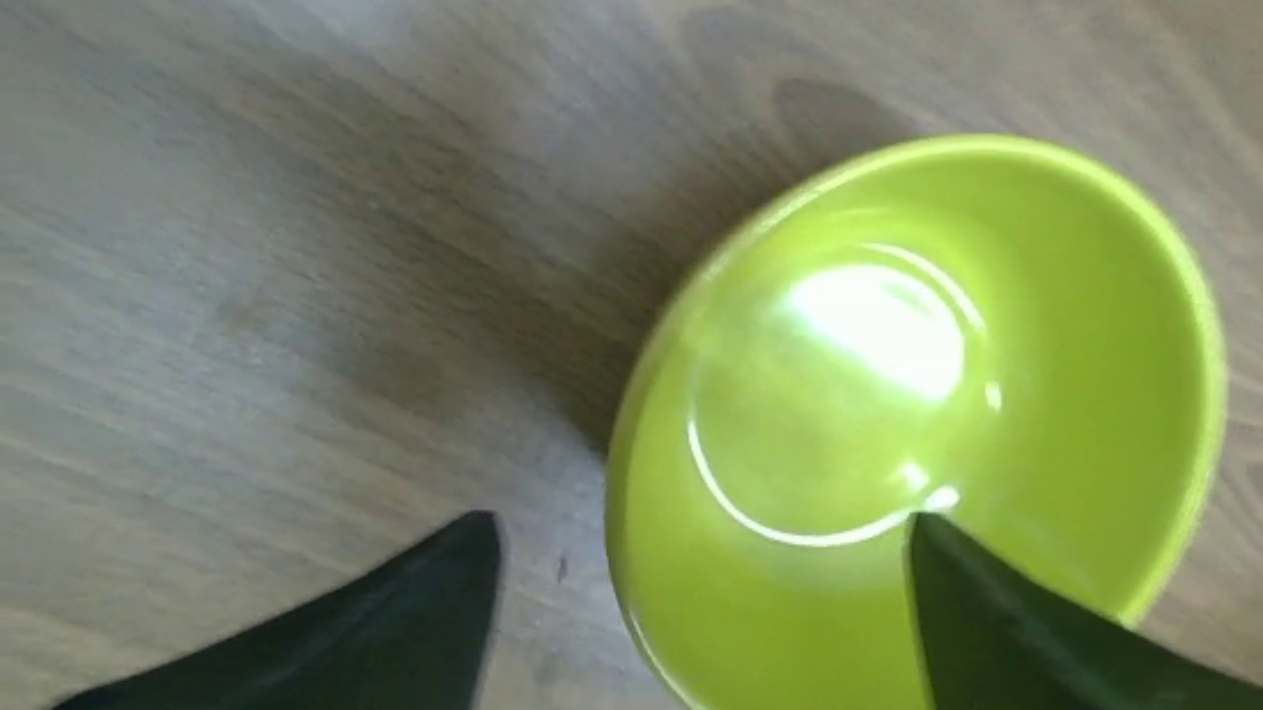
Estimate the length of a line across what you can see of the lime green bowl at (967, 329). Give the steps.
True span ≈ 10.8 cm
Edge pixels: (629, 623), (1191, 257)
Span in pixels = √((1191 − 629)² + (623 − 257)²) = 671 px
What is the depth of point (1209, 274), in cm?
21.6
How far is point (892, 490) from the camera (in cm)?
19.7
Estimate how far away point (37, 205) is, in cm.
14.0
